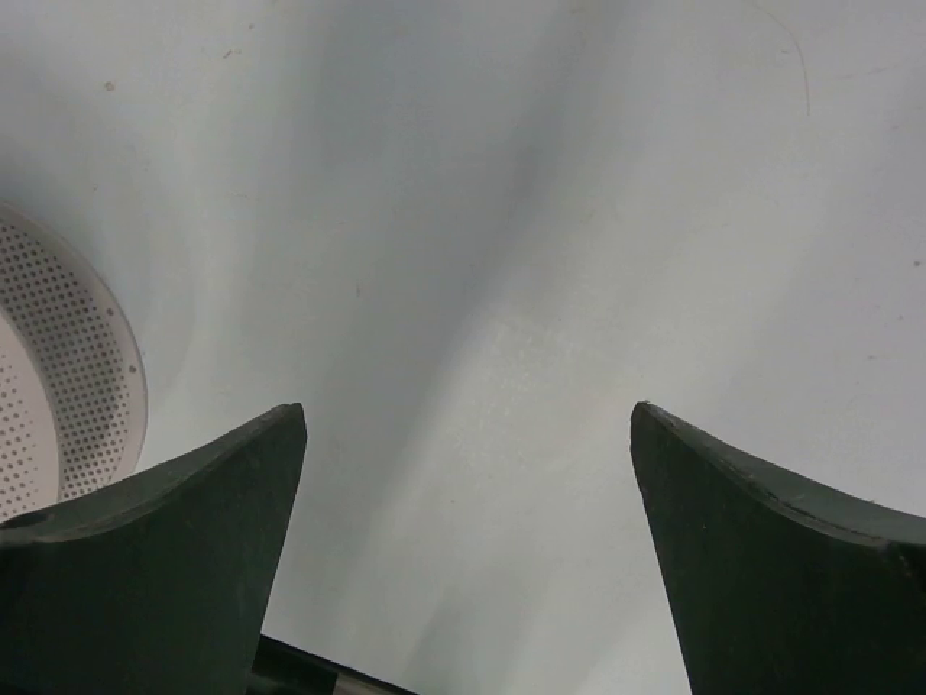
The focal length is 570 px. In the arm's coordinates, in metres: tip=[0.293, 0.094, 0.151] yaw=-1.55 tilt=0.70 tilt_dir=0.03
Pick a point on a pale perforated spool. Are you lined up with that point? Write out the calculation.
Pale perforated spool: pixel (104, 397)
Going straight down, the gripper lands at: (469, 322)
Gap right in the picture ≈ -0.175 m
Gap up in the picture ≈ -0.032 m
Picture right, in the arm's axes = (cos(yaw), sin(yaw)) = (cos(-1.55), sin(-1.55)) = (0.021, -1.000)
Picture up, in the arm's axes = (-sin(yaw), cos(yaw)) = (1.000, 0.021)
Move = gap right · picture right + gap up · picture up = -0.175 · (0.021, -1.000) + (-0.032) · (1.000, 0.021) = (-0.036, 0.174) m
Target = tip + move = (0.293, 0.094) + (-0.036, 0.174) = (0.257, 0.268) m
Distance to move = √((-0.036)² + 0.174²) = 0.178 m
Lined up (within 0.02 m)? 0.178 ≥ 0.02, so no
